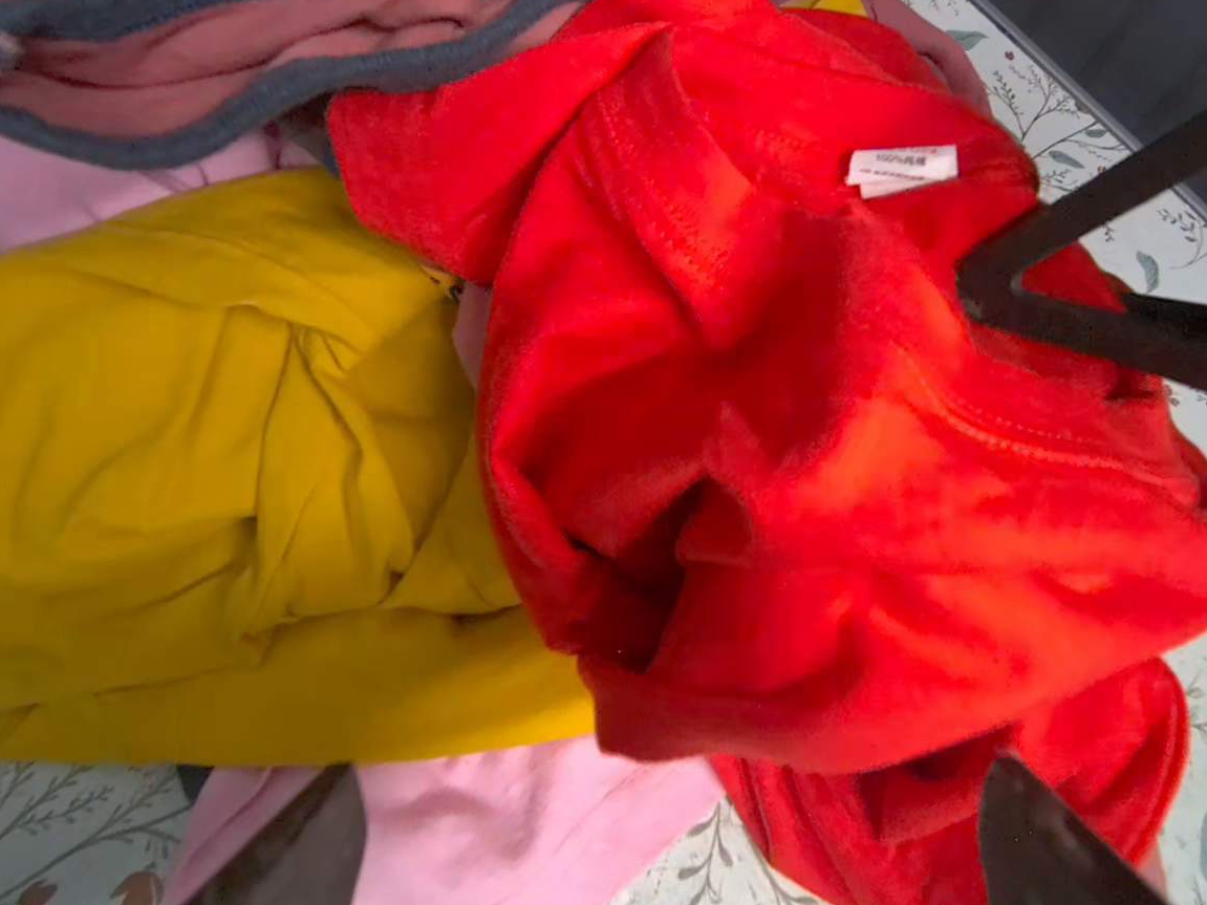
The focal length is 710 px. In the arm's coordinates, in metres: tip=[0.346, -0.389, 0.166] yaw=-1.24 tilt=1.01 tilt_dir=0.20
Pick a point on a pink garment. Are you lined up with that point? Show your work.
Pink garment: at (512, 836)
Going straight down, the gripper lands at: (570, 825)
Offset right in the image: about -0.017 m
Offset up in the image: about -0.003 m
Image right, in the arm's axes = (cos(yaw), sin(yaw)) = (cos(-1.24), sin(-1.24)) = (0.325, -0.946)
Image up, in the arm's axes = (-sin(yaw), cos(yaw)) = (0.946, 0.325)
Move = offset right * image right + offset up * image up = -0.017 * (0.325, -0.946) + (-0.003) * (0.946, 0.325) = (-0.008, 0.015) m
Goal = tip + move = (0.346, -0.389) + (-0.008, 0.015) = (0.338, -0.374) m
Length of the move = sqrt((-0.008)^2 + 0.015^2) = 0.017 m
Lined up (within 0.02 m)? 0.017 < 0.02, so yes
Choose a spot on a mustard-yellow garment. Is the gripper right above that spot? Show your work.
Mustard-yellow garment: at (169, 482)
Going straight down, the gripper lands at: (570, 825)
Offset right in the image: about -0.116 m
Offset up in the image: about 0.075 m
Image right, in the arm's axes = (cos(yaw), sin(yaw)) = (cos(-1.24), sin(-1.24)) = (0.325, -0.946)
Image up, in the arm's axes = (-sin(yaw), cos(yaw)) = (0.946, 0.325)
Move = offset right * image right + offset up * image up = -0.116 * (0.325, -0.946) + 0.075 * (0.946, 0.325) = (0.033, 0.134) m
Goal = tip + move = (0.346, -0.389) + (0.033, 0.134) = (0.379, -0.255) m
Length of the move = sqrt(0.033^2 + 0.134^2) = 0.138 m
Lined up (within 0.02 m)? 0.138 >= 0.02, so no
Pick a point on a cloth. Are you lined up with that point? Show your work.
Cloth: at (854, 521)
Going straight down, the gripper lands at: (570, 825)
Offset right in the image: about 0.034 m
Offset up in the image: about 0.040 m
Image right, in the arm's axes = (cos(yaw), sin(yaw)) = (cos(-1.24), sin(-1.24)) = (0.325, -0.946)
Image up, in the arm's axes = (-sin(yaw), cos(yaw)) = (0.946, 0.325)
Move = offset right * image right + offset up * image up = 0.034 * (0.325, -0.946) + 0.040 * (0.946, 0.325) = (0.049, -0.019) m
Goal = tip + move = (0.346, -0.389) + (0.049, -0.019) = (0.395, -0.408) m
Length of the move = sqrt(0.049^2 + (-0.019)^2) = 0.053 m
Lined up (within 0.02 m)? 0.053 >= 0.02, so no
